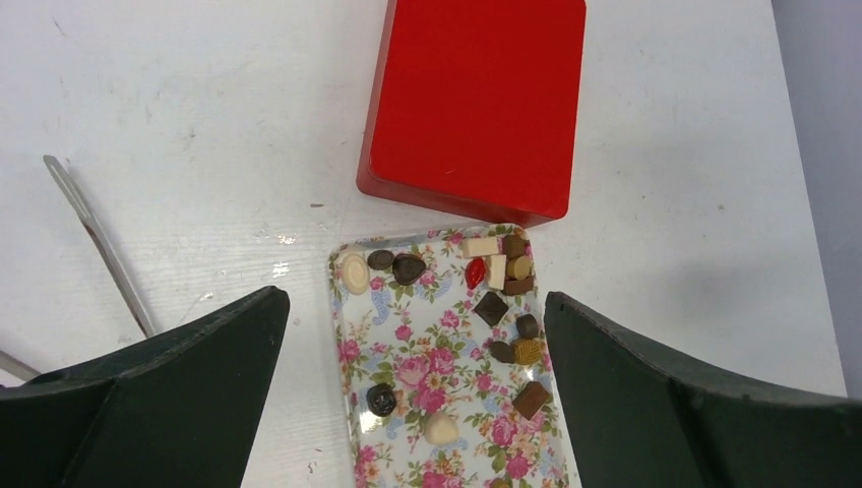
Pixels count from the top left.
Query: Horizontal alignment with the red box near (468, 144) requires moving which way, left or right?
Result: right
Query: What lateral offset separates the chocolate near (531, 399) from the gripper's fingertips (cm)? Leave out the unit. Count left as positive.
Result: -10.8
Query: How much more must the gripper move forward for its fingers to be level with the floral tray near (414, 338) (cm)? Leave out the unit.
Result: 12.4
Query: What advance is still needed to bring the fingertips level with the chocolate near (531, 399) (cm)? Leave out the unit.
Result: 8.5
Query: How far must the end effector move forward until its tips are level with the red box near (468, 144) (cm)? Leave out the unit.
Result: 24.7
